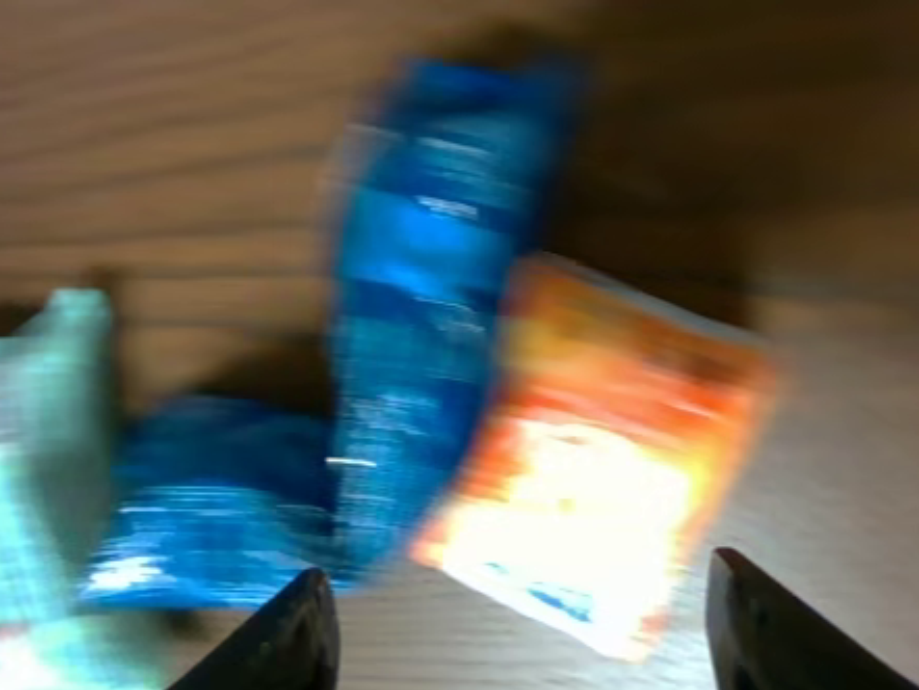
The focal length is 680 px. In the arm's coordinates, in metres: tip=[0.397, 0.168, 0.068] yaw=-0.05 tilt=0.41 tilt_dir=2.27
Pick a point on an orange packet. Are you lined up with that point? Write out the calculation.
Orange packet: at (604, 460)
Spot straight below the gripper: (564, 516)
Error right in the image ≈ 0.007 m
Error up in the image ≈ 0.012 m
Image right, in the arm's axes = (cos(yaw), sin(yaw)) = (cos(-0.05), sin(-0.05)) = (0.999, -0.050)
Image up, in the arm's axes = (-sin(yaw), cos(yaw)) = (0.050, 0.999)
Move = error right × image right + error up × image up = 0.007 × (0.999, -0.050) + 0.012 × (0.050, 0.999) = (0.008, 0.012) m
Goal = tip + move = (0.397, 0.168) + (0.008, 0.012) = (0.405, 0.180) m
Length of the move = √(0.008² + 0.012²) = 0.014 m
Lined up (within 0.02 m)? 0.014 < 0.02, so yes
